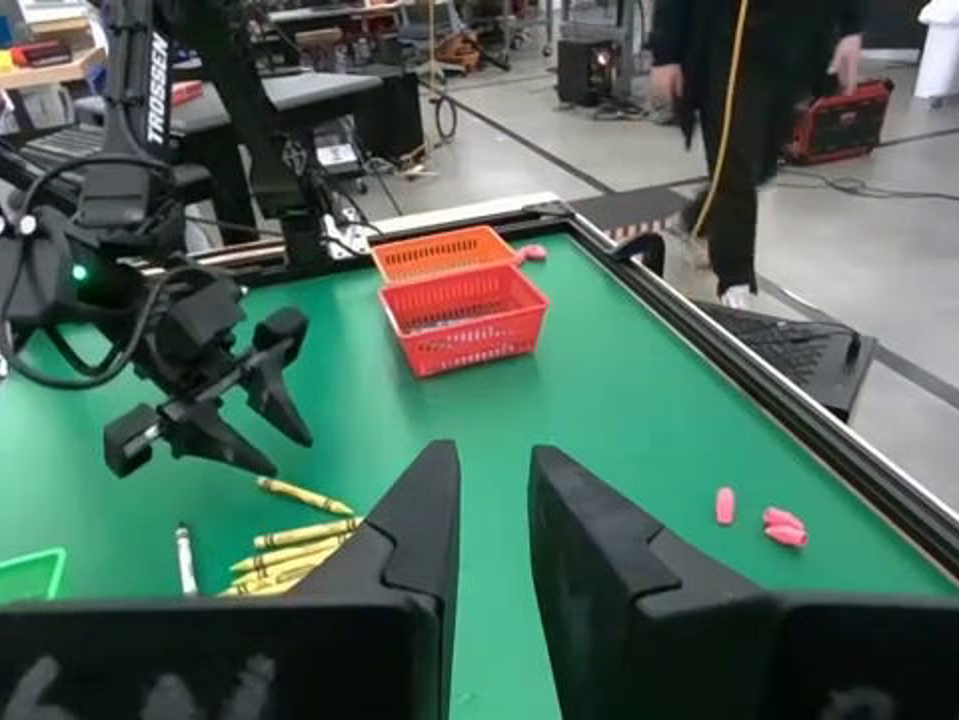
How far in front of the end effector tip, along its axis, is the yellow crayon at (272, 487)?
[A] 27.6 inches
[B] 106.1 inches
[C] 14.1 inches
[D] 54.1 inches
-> C
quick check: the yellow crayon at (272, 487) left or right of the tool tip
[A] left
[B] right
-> A
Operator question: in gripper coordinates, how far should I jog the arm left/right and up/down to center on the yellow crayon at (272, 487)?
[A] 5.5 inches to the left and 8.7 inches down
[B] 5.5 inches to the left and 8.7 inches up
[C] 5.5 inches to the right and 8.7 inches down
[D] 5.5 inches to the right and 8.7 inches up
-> A
